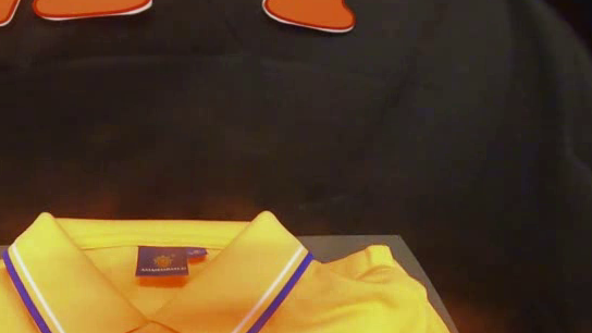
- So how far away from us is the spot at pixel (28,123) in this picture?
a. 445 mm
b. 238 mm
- a.
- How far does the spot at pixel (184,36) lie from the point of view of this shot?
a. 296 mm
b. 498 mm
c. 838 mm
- b.
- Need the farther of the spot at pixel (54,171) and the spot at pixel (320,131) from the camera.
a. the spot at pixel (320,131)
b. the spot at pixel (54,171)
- a.
